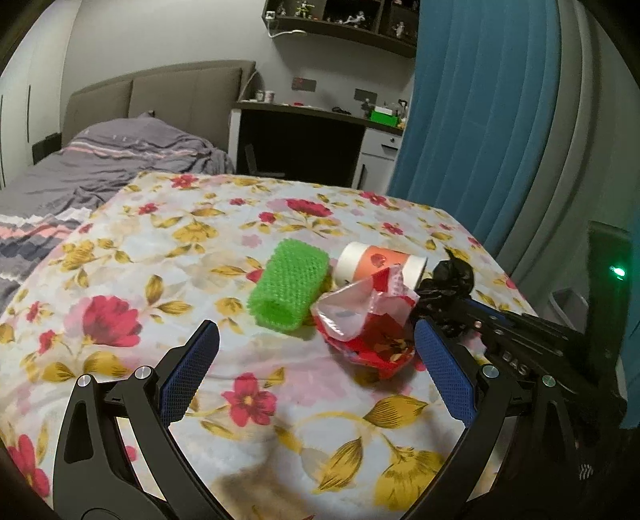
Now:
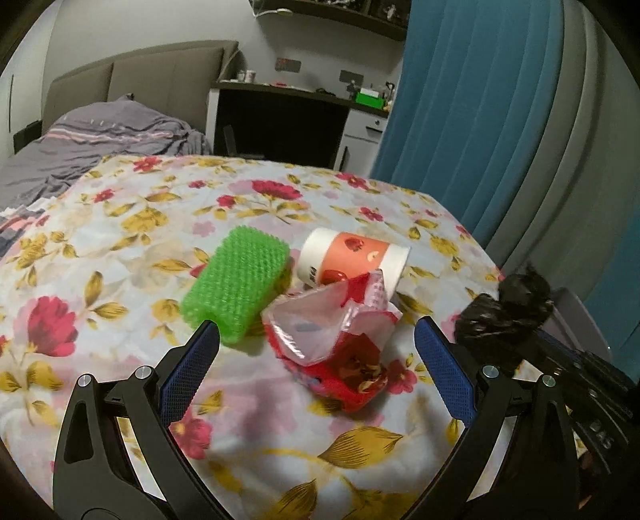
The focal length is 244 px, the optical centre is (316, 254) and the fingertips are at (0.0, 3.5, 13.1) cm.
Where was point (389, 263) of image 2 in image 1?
[410, 269]
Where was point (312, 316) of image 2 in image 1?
[348, 305]
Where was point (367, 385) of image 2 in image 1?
[396, 356]
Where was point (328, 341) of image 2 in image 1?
[360, 321]
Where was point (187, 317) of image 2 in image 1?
[251, 310]
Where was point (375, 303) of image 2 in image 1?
[396, 291]
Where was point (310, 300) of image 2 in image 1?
[345, 293]
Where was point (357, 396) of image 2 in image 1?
[389, 365]
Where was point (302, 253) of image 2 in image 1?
[339, 262]
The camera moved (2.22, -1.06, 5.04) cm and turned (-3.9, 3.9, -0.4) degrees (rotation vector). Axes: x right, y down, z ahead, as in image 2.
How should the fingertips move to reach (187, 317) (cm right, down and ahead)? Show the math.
Same point in image 1: (251, 310)
Lens distortion: too large to triangulate
Depth by eye ≈ 14.9 cm
Right of the camera ≈ -9.0 cm
Down from the camera ≈ 4.3 cm
From the fingertips = (right, down, depth) − fingertips = (-9.0, 4.3, 14.9) − (0.0, 3.5, 13.1) = (-9.0, 0.8, 1.8) cm
If I closed now, would that point be between the fingertips? no
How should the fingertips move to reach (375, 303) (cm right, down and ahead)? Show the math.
Same point in image 1: (396, 291)
Lens distortion: small
With the camera's turn undone = (396, 291) rotated by (3.9, -3.9, 0.4) degrees = (377, 274)
Shift in y = 274 − 303 = -29 px
Pixels from centre = 274 − 254 = 20 px
Depth = (focal length × move down − pixels from centre × move ahead) / shift = (244 × (-1.06) − 20 × 5.04) / (-29) = (-258.64 − 100.8) / (-29) = -359.44 / (-29) = 12.4 cm
Right of the camera = (x − centre x) × depth / focal length = (375 − 316) × 12.4 / 244 = 3.0 cm
Down from the camera = (y − centre y) × depth / focal length = (303 − 254) × 12.4 / 244 = 2.5 cm
From the fingertips = (right, down, depth) − fingertips = (3.0, 2.5, 12.4) − (0.0, 3.5, 13.1) = (3.0, -1.0, -0.7) cm
If I closed now, would that point be between the fingertips? maybe
